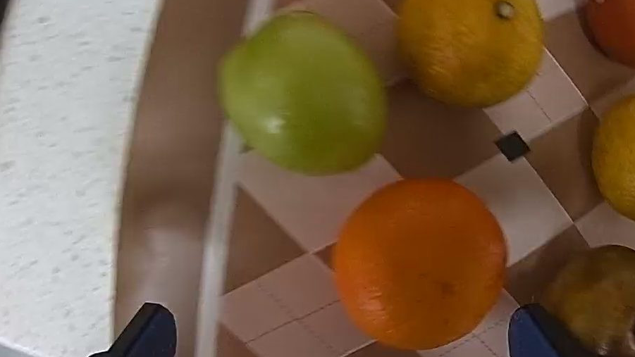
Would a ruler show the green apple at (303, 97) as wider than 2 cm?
yes
